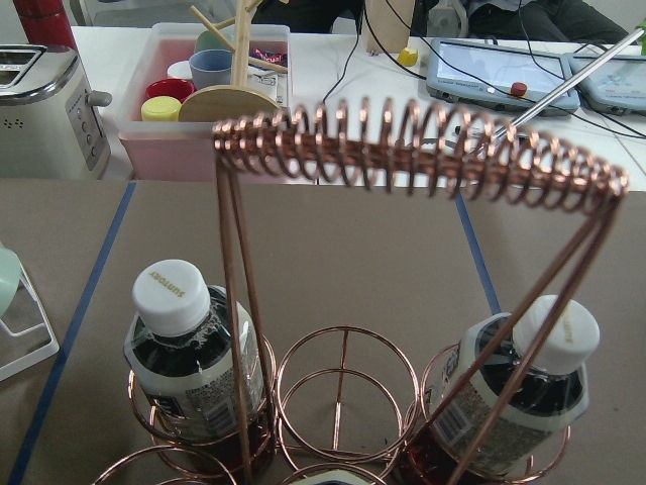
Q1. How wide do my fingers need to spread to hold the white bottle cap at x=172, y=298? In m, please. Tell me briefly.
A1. 0.029m wide.

